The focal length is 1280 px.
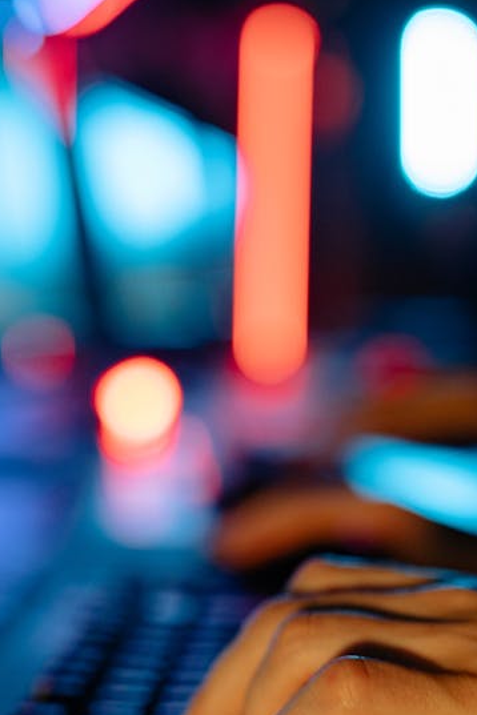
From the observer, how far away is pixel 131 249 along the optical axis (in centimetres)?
163

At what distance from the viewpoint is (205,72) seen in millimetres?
3753

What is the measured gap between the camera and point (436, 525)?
2.53ft

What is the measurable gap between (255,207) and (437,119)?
3.55 metres

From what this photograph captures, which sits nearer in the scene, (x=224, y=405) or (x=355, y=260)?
(x=224, y=405)

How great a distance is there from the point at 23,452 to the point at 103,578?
577 millimetres

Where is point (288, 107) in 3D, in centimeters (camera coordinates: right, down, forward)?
(10, -48, 255)

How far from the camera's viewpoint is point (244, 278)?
2.16 metres

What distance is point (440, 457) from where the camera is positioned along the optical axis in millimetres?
1323

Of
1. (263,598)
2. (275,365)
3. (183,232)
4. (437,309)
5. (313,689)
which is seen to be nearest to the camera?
(313,689)

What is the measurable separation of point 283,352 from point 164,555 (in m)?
1.45

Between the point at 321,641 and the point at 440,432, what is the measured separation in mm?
1004

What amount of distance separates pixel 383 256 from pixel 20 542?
16.1 feet

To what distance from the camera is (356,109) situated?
18.0 ft

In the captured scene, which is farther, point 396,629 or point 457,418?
point 457,418

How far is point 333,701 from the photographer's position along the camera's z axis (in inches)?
14.6

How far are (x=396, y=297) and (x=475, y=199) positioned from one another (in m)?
0.63

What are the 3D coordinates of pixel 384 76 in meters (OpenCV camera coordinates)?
(0.61, -1.17, 5.55)

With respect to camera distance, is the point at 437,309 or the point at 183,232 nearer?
the point at 183,232

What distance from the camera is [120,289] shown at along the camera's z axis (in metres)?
1.60

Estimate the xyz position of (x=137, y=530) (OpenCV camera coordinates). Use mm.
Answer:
(-69, 119, 874)

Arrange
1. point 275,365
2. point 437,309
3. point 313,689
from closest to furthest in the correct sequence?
point 313,689 → point 275,365 → point 437,309

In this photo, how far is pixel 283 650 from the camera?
16.2 inches
